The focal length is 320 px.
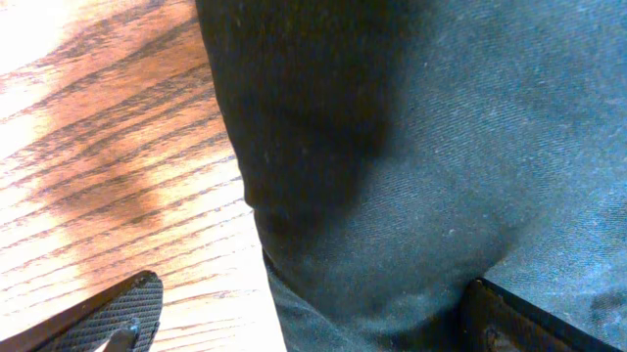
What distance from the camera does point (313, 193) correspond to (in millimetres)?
84

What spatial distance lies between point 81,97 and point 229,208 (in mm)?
55

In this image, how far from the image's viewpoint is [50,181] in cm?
10.0

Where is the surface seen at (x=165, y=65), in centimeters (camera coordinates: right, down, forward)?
(-4.3, -3.2, 9.0)

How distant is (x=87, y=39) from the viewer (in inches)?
3.35

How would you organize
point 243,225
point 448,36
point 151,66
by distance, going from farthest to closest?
point 243,225 → point 151,66 → point 448,36

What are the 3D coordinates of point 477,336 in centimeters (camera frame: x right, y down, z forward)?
(4.5, 4.5, 8.8)

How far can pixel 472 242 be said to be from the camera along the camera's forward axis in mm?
87

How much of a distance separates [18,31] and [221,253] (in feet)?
0.285

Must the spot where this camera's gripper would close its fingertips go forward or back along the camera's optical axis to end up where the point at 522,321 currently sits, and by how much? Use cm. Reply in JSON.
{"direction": "back", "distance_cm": 2.6}

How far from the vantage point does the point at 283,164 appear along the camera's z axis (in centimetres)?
8.5

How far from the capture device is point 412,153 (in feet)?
0.245

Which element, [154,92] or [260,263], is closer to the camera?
[154,92]

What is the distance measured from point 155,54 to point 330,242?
7.1 cm

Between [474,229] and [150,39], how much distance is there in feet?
0.335

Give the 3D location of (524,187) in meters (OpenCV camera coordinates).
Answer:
(0.054, 0.003, 0.081)

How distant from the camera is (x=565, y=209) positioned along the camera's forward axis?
8.8 centimetres

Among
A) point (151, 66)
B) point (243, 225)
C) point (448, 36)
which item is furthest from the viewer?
point (243, 225)

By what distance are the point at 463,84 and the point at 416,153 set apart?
0.059 feet

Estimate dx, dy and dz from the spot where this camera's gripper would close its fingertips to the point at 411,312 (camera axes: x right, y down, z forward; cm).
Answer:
(3.1, 0.8, 0.2)

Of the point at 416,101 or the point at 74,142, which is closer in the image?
the point at 416,101

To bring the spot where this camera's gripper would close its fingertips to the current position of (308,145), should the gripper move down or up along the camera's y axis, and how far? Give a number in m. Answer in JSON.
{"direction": "up", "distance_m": 0.042}

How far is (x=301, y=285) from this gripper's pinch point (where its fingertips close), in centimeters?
0.4

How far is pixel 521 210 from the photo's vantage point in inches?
3.32

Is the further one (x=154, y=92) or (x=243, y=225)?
(x=243, y=225)

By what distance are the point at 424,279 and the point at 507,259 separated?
0.026 meters

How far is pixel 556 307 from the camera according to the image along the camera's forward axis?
4.42 inches
